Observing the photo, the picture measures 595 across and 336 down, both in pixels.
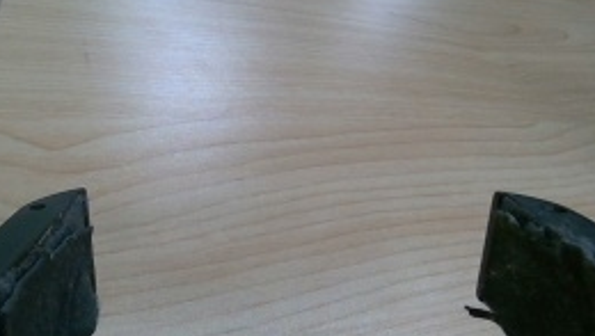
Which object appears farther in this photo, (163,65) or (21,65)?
(163,65)

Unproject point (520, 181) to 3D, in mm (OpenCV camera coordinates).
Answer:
(91, 6, 217)

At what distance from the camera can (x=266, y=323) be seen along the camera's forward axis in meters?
0.13

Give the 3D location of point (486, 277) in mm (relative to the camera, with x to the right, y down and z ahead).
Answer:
(37, 22, 101)

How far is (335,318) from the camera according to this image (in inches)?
5.42

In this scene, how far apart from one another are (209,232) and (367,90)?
4.59 inches

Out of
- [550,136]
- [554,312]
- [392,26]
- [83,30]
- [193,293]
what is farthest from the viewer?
[392,26]

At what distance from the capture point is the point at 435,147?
21.5cm

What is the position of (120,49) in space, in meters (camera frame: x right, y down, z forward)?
(-0.071, -0.048, 0.196)

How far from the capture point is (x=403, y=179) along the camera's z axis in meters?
0.19

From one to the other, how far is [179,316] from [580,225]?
89 mm

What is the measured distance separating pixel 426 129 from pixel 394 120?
1.5cm

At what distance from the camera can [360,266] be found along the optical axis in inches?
6.10

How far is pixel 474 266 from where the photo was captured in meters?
0.17

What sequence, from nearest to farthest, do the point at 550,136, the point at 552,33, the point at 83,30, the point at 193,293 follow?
the point at 193,293, the point at 83,30, the point at 550,136, the point at 552,33

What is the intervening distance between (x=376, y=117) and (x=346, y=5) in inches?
3.97

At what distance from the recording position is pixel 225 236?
14.6 cm

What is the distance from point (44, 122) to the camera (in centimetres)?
15.5

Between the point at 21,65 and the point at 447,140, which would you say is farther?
the point at 447,140

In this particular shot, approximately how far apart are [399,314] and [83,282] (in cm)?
9.4

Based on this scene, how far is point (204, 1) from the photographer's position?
9.63 inches

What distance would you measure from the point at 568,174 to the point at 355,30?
0.12 meters

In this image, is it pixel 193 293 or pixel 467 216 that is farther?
pixel 467 216
